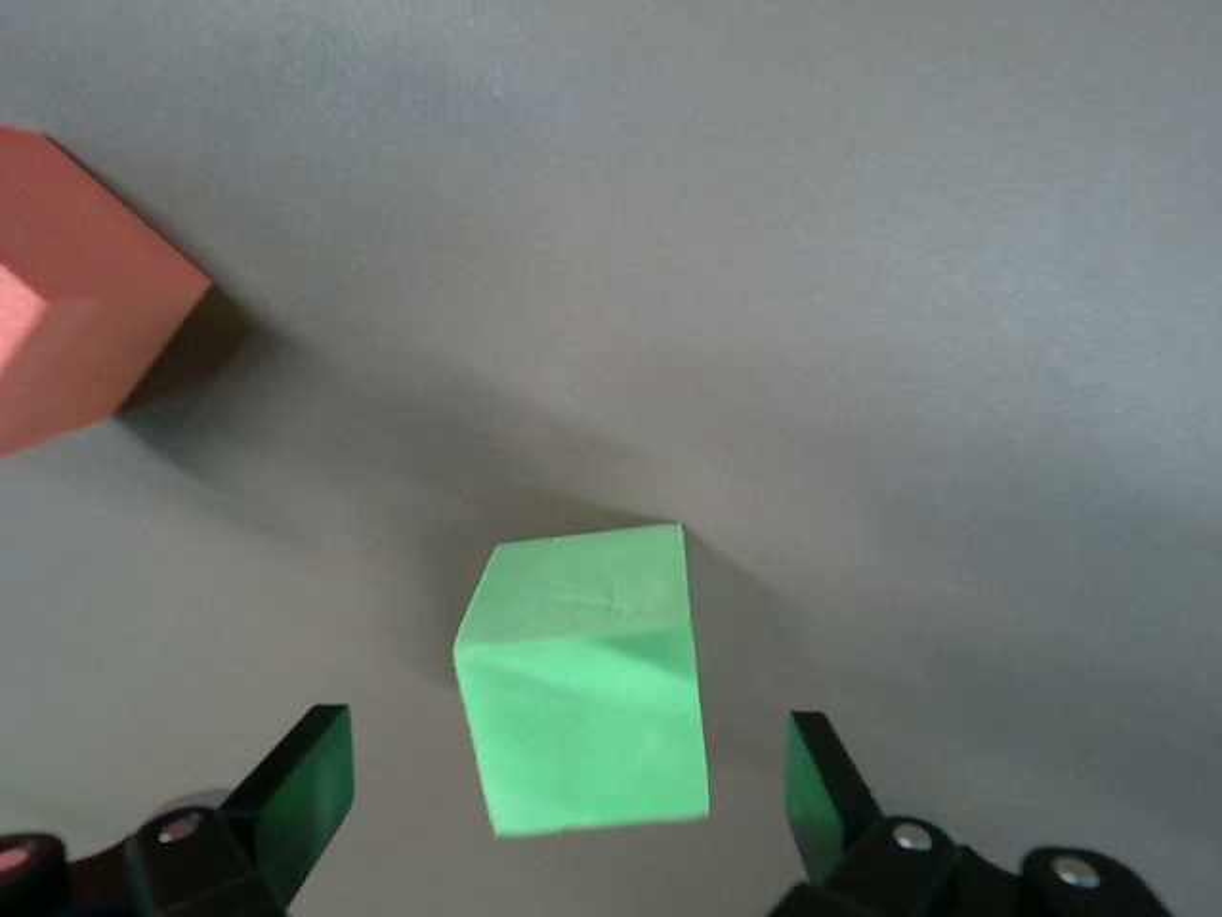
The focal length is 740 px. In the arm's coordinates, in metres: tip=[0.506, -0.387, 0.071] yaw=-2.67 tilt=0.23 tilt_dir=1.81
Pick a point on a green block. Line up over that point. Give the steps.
Green block: at (575, 648)
Spot straight below the gripper: (575, 715)
Offset right in the image: about 0.000 m
Offset up in the image: about 0.018 m
Image right, in the arm's axes = (cos(yaw), sin(yaw)) = (cos(-2.67), sin(-2.67)) = (-0.891, -0.454)
Image up, in the arm's axes = (-sin(yaw), cos(yaw)) = (0.454, -0.891)
Move = offset right * image right + offset up * image up = 0.000 * (-0.891, -0.454) + 0.018 * (0.454, -0.891) = (0.008, -0.016) m
New position = tip + move = (0.506, -0.387) + (0.008, -0.016) = (0.514, -0.403) m
Length of the move = sqrt(0.008^2 + (-0.016)^2) = 0.018 m
Lined up before moving (within 0.02 m)? 0.018 < 0.02, so yes
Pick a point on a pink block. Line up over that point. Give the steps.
Pink block: at (96, 291)
Spot straight below the gripper: (575, 715)
Offset right in the image: about -0.111 m
Offset up in the image: about 0.098 m
Image right, in the arm's axes = (cos(yaw), sin(yaw)) = (cos(-2.67), sin(-2.67)) = (-0.891, -0.454)
Image up, in the arm's axes = (-sin(yaw), cos(yaw)) = (0.454, -0.891)
Move = offset right * image right + offset up * image up = -0.111 * (-0.891, -0.454) + 0.098 * (0.454, -0.891) = (0.143, -0.037) m
New position = tip + move = (0.506, -0.387) + (0.143, -0.037) = (0.649, -0.424) m
Length of the move = sqrt(0.143^2 + (-0.037)^2) = 0.148 m
Lined up before moving (within 0.02 m)? 0.148 >= 0.02, so no
